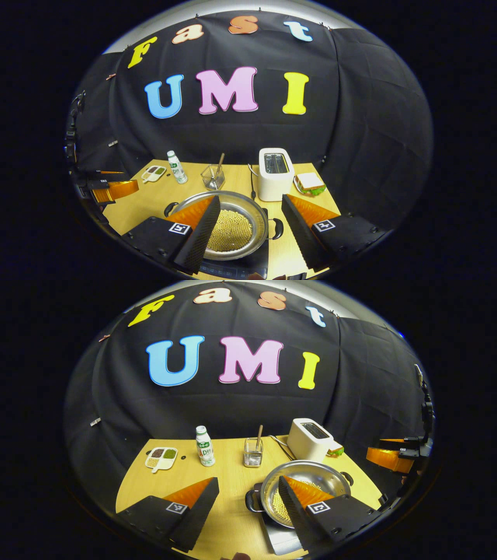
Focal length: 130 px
Q: How far is the toaster located at (275, 172) located from the sandwich located at (309, 183)?
A: 20.1 cm
Q: From where this photo was taken, how far away is the toaster located at (275, 172)?
A: 43.0 cm
Q: Need to know the nearer one: the sandwich located at (309, 183) or the surface at (156, 103).
A: the sandwich located at (309, 183)
Q: How far does the surface at (339, 217) sit from the surface at (230, 183)?
A: 59.8 cm
Q: Is the surface at (339, 217) at a shallower depth than the surface at (339, 191)? Reply YES or NO.
A: YES
Q: Camera-to-surface at (348, 100) range?
A: 68.8 cm
Q: What is the distance between the camera and the surface at (336, 100)?
A: 77.0 cm
